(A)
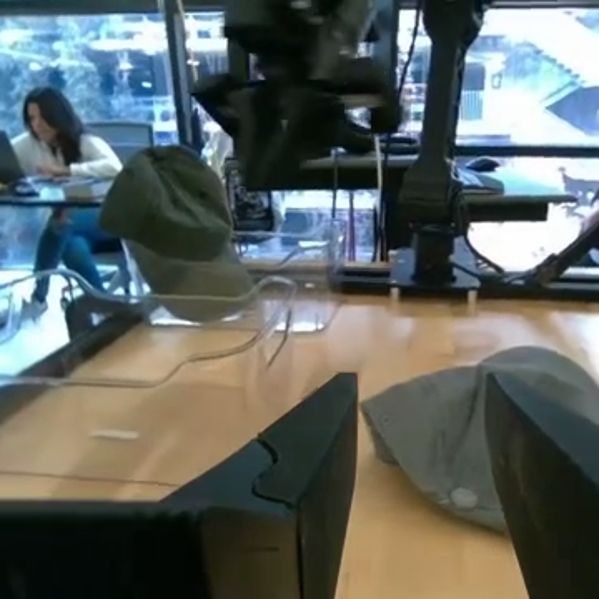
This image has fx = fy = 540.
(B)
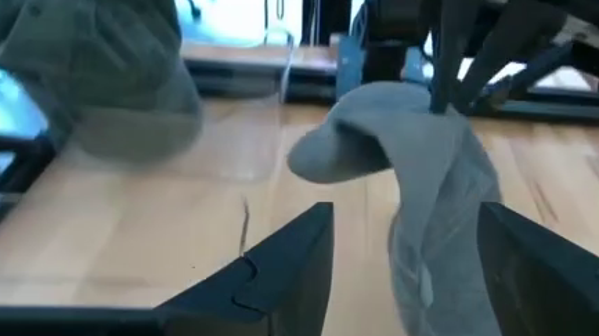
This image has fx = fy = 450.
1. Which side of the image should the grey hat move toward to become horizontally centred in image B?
right
